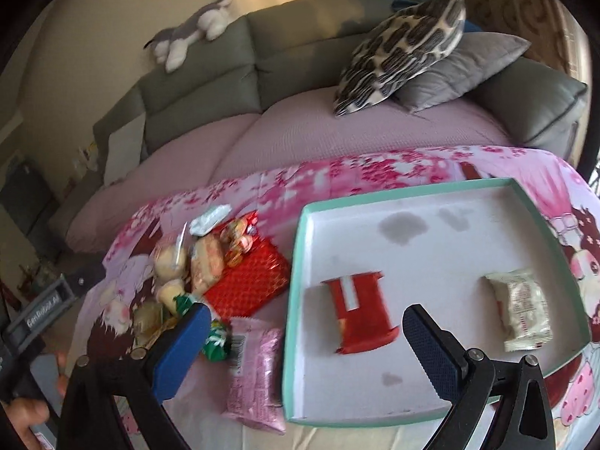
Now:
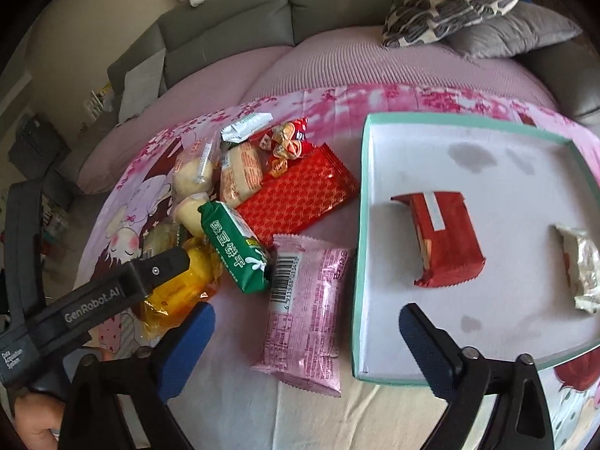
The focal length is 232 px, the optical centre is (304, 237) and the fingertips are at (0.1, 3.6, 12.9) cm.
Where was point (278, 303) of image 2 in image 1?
[233, 369]
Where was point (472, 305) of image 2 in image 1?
[391, 363]
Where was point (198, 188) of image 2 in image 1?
[174, 274]
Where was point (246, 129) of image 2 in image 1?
[209, 222]
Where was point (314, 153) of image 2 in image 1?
[260, 247]
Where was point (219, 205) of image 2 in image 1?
[188, 297]
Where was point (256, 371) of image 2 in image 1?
[226, 418]
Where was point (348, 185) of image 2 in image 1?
[288, 273]
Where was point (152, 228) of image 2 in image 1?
[140, 303]
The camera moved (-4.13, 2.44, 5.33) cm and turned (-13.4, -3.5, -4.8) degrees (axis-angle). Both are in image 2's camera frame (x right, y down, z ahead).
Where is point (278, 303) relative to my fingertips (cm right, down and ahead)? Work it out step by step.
Match in image 1: (233, 369)
Lens distortion: too large to triangulate
Depth ≈ 13.9 cm
Right of the camera ≈ -1.6 cm
Down from the camera ≈ 4.1 cm
Offset = (right, down, depth) - fingertips = (-1.6, 4.1, 13.9) - (0.1, 3.6, 12.9) = (-1.7, 0.5, 1.0) cm
Between the fingers? maybe
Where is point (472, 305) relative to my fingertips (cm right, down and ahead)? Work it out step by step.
Match in image 1: (391, 363)
Lens distortion: too large to triangulate
Depth ≈ 12.5 cm
Right of the camera ≈ 11.6 cm
Down from the camera ≈ 4.7 cm
Offset = (right, down, depth) - fingertips = (11.6, 4.7, 12.5) - (0.1, 3.6, 12.9) = (11.5, 1.1, -0.4) cm
Between the fingers? no
